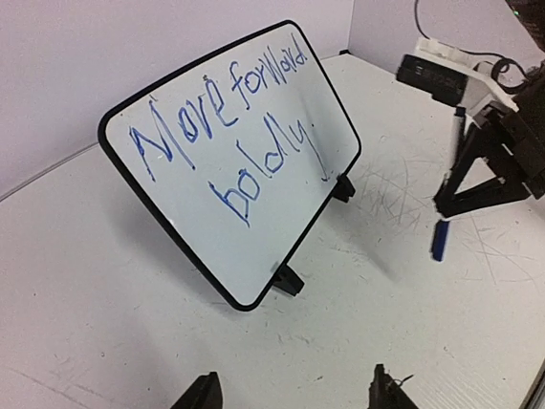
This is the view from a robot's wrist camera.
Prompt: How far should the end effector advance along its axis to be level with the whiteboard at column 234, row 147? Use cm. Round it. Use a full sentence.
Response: The remaining forward travel before the fingers are even with the whiteboard at column 234, row 147 is 23 cm.

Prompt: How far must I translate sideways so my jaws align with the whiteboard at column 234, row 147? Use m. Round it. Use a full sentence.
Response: For the fingers to line up with the whiteboard at column 234, row 147, the hand should shift 0.06 m to the left.

